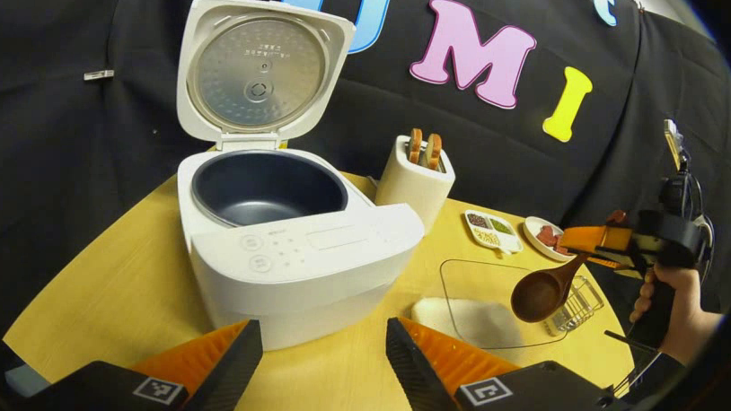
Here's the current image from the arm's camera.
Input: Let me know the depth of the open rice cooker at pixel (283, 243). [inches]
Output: The camera is 8.6 in from the open rice cooker at pixel (283, 243).
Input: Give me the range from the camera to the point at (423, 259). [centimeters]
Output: I'd estimate 55.5 cm.
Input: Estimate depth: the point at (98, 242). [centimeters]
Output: Close to 31.8 cm.
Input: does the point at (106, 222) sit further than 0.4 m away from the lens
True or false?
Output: True.
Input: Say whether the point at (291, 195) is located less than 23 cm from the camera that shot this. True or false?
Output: False.
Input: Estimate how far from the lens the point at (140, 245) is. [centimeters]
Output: The point at (140, 245) sits about 35.8 cm away.
